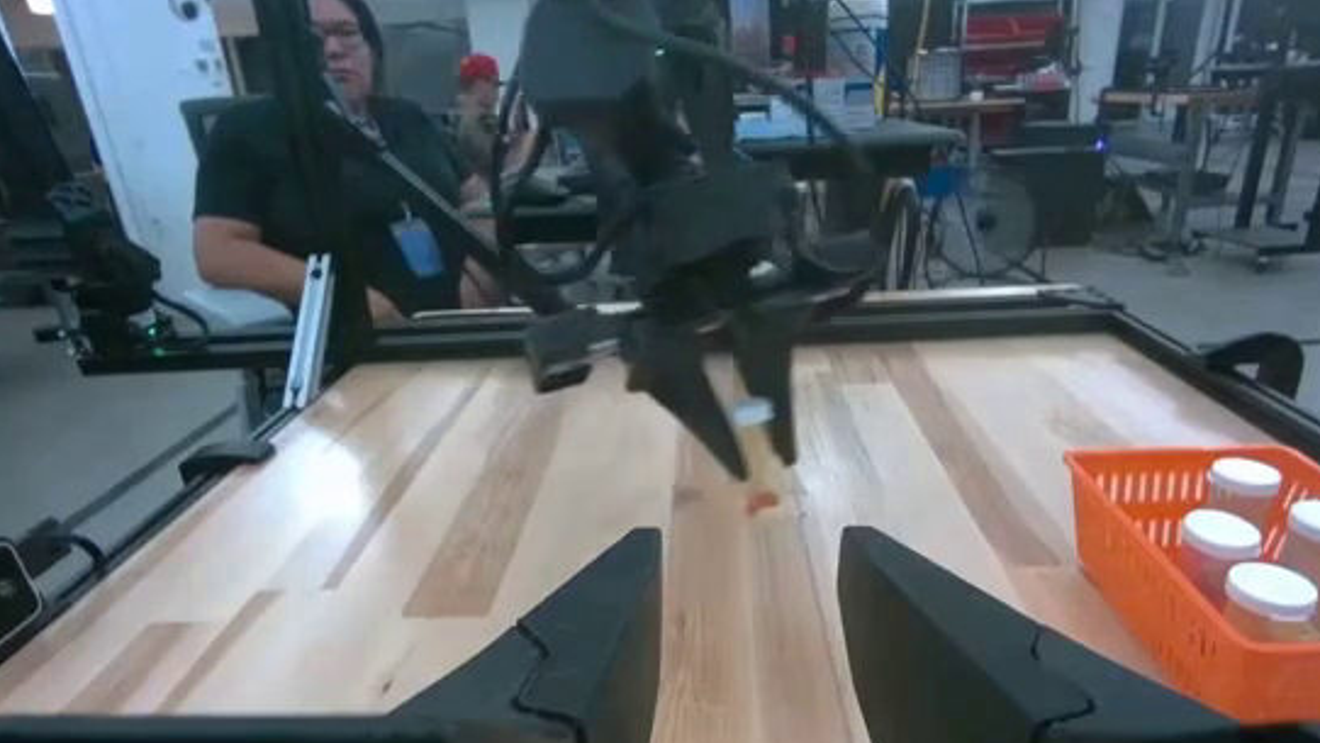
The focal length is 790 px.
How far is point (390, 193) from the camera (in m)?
0.731
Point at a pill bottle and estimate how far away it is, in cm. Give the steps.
Position in the image: (1272, 598)
Opposite edges: (1271, 563), (1271, 641)
Apparent size = 641 − 563 = 78 px
Real size ≈ 2.9 cm
Distance from the camera = focal length × real size / apparent size = 790 × 2.9 / 78 = 29.4 cm
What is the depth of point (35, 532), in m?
0.417
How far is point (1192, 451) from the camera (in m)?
0.396
